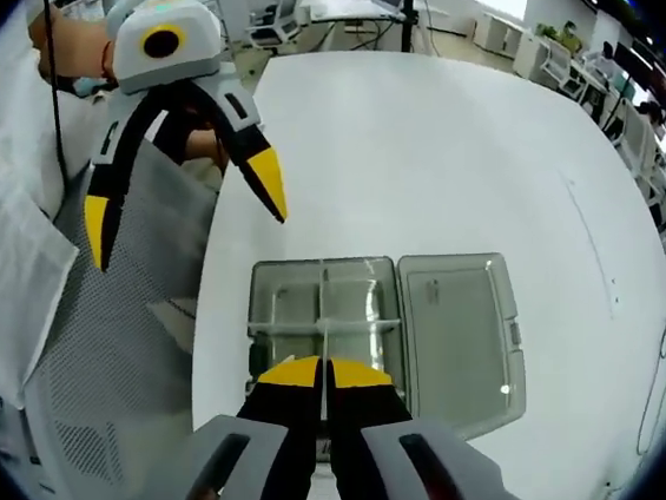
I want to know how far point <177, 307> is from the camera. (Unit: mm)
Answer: I'd estimate 235 mm.
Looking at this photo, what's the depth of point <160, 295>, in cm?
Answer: Maybe 21.9 cm.
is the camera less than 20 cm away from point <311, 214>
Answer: no
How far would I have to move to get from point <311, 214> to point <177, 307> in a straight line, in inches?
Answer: That's roughly 7.4 in.
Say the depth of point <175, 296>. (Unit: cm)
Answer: Roughly 23.6 cm.
